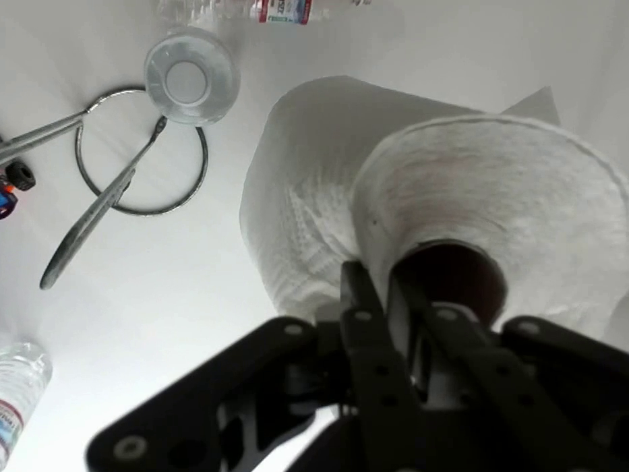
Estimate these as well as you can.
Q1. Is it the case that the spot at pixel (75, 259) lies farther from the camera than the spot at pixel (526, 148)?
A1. yes

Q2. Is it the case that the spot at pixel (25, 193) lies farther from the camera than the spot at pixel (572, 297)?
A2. yes

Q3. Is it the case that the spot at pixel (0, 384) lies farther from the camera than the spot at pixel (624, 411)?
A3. yes

